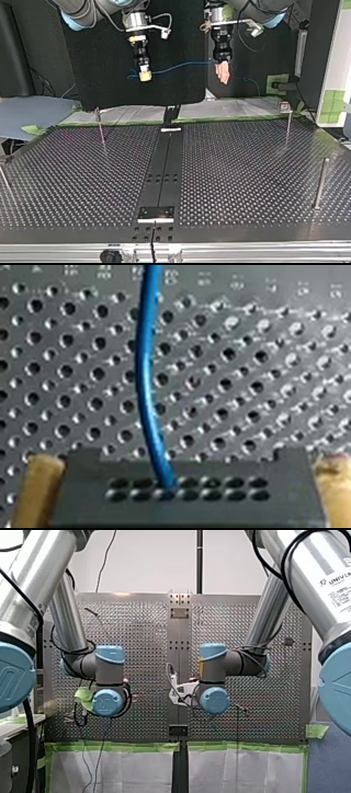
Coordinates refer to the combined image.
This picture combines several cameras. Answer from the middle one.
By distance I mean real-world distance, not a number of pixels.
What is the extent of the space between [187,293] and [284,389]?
87 millimetres

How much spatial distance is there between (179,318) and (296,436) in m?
0.11

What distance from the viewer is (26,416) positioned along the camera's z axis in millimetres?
476

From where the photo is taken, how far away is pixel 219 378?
469 mm

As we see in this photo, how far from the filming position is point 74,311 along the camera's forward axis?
45.7 cm

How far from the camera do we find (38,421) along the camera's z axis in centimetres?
47.8

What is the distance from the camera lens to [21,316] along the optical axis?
45.5cm

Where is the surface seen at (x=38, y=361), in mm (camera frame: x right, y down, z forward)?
(-84, -22, 464)

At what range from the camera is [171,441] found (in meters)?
0.48

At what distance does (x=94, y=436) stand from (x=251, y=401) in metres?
0.10

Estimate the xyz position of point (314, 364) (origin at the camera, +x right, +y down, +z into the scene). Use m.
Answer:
(0.086, -0.020, 0.466)

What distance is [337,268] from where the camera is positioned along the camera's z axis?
17.57 inches

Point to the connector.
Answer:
(187, 509)

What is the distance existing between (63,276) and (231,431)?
143mm

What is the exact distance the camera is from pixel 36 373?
1.533ft
